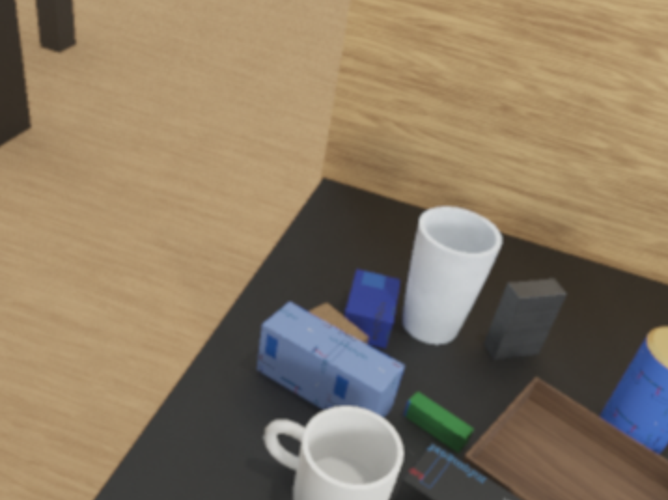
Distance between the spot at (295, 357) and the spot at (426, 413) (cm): 13 centimeters
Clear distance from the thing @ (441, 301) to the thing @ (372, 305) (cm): 1 centimeter
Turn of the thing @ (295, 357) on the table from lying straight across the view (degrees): 33 degrees
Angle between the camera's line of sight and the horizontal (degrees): 36 degrees
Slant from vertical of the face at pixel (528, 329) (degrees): 0 degrees
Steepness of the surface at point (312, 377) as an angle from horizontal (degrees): 90 degrees
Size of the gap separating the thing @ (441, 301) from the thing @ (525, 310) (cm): 2 centimeters
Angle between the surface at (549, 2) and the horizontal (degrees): 90 degrees
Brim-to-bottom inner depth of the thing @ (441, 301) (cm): 12 centimeters
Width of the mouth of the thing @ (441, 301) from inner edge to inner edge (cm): 8 centimeters
